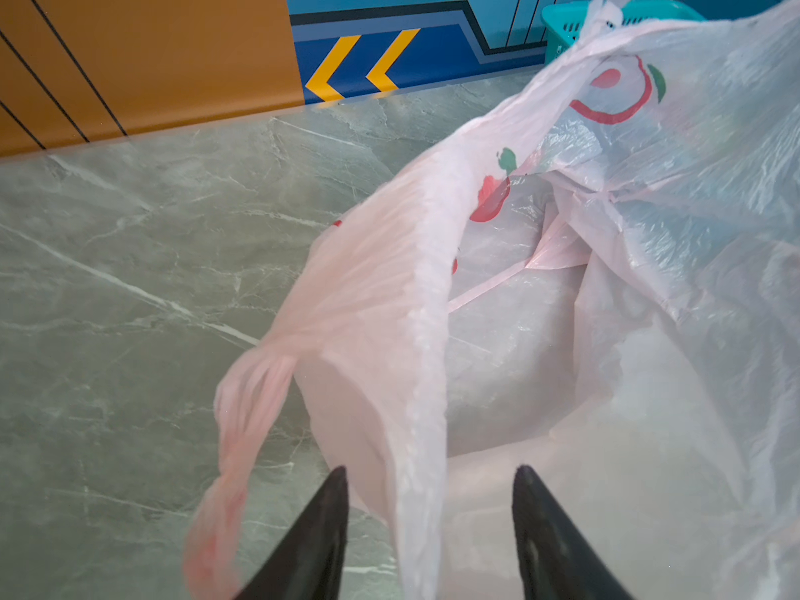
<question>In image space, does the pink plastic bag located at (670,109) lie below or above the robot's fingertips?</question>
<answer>The pink plastic bag located at (670,109) appears above the robot's fingertips in the picture.</answer>
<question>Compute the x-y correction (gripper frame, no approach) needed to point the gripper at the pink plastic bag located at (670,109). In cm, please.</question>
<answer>It's 16.0 centimeters to the right and 9.0 centimeters up.</answer>
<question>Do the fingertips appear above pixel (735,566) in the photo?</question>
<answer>Yes.</answer>
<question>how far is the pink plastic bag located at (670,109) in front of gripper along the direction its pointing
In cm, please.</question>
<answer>About 18.7 centimeters along the axis.</answer>
